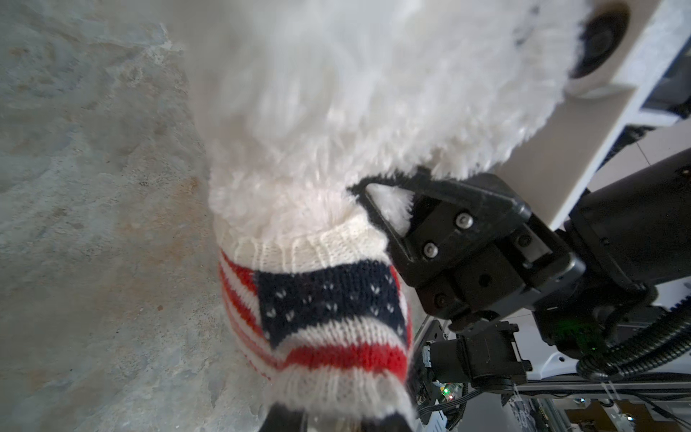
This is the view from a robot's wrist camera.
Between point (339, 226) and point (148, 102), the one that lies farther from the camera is point (148, 102).
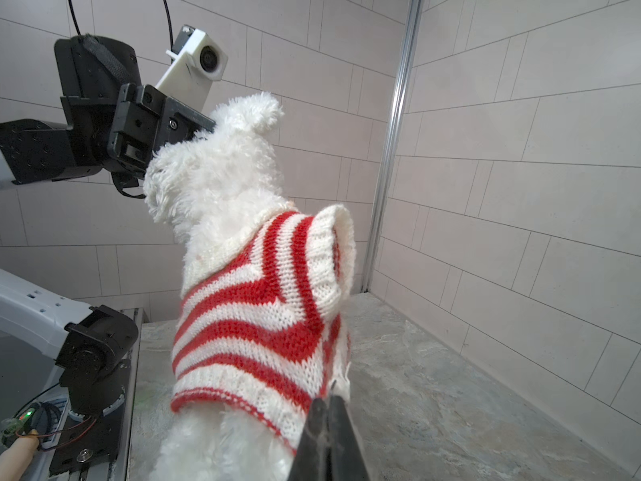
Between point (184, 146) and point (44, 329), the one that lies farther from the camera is point (44, 329).
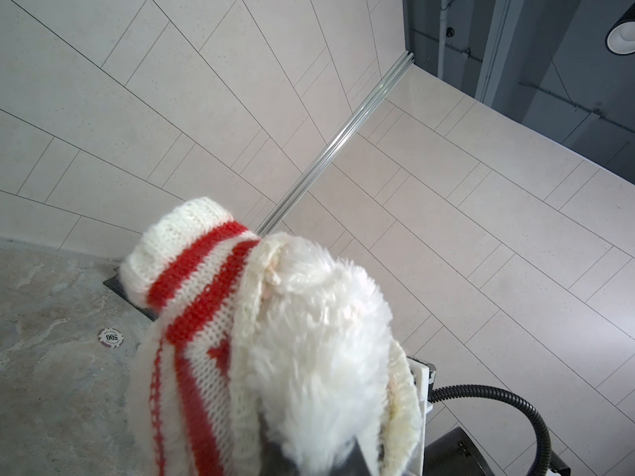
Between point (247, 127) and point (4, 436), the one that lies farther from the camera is point (247, 127).
